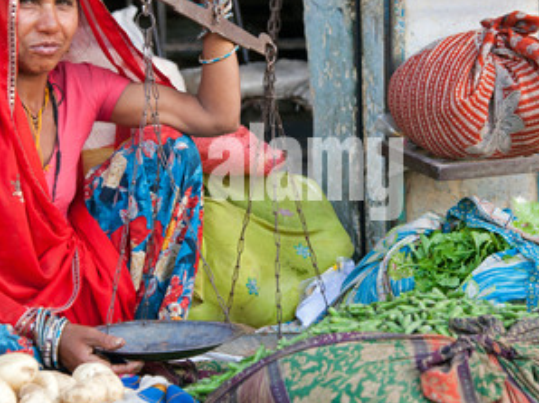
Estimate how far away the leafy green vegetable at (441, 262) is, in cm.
326.8
